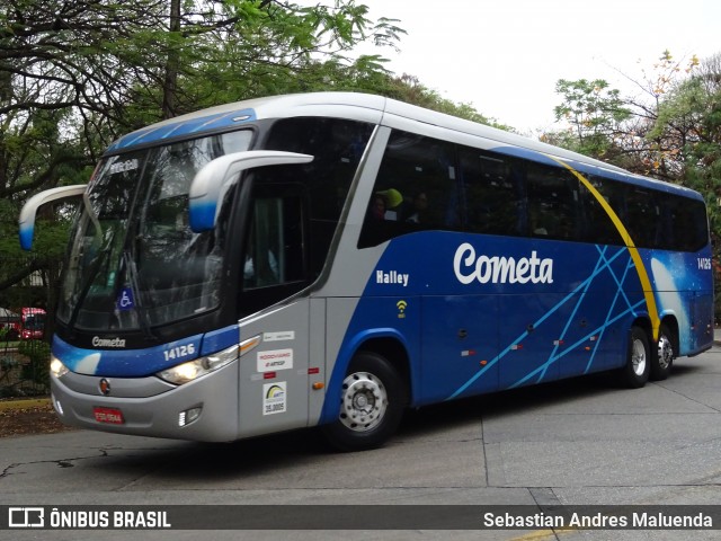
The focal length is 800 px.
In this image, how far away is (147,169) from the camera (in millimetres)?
7887

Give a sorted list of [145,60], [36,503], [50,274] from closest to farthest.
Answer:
1. [36,503]
2. [145,60]
3. [50,274]

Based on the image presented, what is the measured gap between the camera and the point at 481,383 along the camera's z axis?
991 centimetres

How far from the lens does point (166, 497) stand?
22.3 feet

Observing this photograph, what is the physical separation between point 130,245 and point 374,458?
3.22m

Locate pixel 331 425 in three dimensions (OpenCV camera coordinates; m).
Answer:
(-0.29, 1.57, 8.11)

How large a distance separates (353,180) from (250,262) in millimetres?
1599

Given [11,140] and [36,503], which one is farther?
[11,140]

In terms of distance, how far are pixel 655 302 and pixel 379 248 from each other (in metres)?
7.46

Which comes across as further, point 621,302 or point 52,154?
point 52,154

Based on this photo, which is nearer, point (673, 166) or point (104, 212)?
point (104, 212)

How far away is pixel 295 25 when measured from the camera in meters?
12.4

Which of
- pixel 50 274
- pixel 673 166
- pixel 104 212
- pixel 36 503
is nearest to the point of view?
pixel 36 503

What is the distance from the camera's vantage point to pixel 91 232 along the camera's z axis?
8047 millimetres

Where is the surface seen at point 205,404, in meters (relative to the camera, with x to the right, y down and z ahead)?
(-1.34, 1.16, 6.91)

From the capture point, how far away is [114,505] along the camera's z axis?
6527 mm

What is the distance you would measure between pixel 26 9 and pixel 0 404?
19.8 feet

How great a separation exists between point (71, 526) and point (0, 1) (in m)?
7.71

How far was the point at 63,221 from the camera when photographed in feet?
45.5

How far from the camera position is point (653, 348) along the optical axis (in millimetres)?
14070

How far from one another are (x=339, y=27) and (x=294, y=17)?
30.0 inches

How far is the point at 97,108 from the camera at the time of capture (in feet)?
42.7

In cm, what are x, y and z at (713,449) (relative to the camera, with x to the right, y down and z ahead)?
(363, 184, 821)
